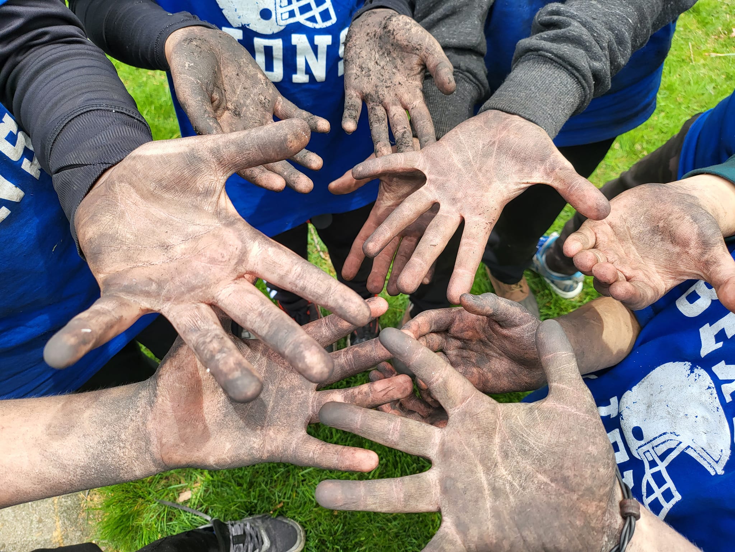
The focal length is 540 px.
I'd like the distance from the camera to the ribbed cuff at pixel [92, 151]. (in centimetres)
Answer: about 43.7 cm
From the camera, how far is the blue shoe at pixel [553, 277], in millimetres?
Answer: about 980 mm
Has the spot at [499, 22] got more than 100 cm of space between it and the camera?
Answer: no
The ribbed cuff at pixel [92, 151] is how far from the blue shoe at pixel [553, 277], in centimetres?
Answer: about 78.5 cm
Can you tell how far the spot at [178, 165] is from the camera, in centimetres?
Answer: about 41.8 cm
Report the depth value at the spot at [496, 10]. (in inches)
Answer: about 25.3 in
